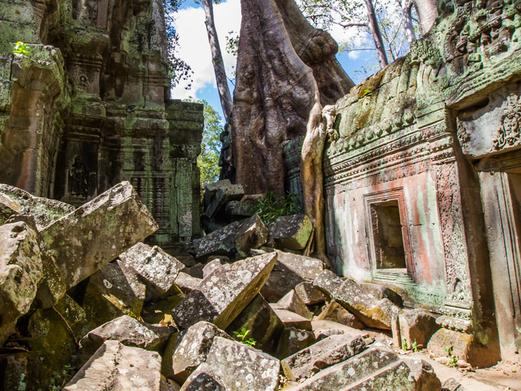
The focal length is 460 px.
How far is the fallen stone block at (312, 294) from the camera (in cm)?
489.5
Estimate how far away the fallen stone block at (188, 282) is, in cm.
465.6
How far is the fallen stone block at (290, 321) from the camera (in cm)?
377.0
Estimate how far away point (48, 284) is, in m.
2.701
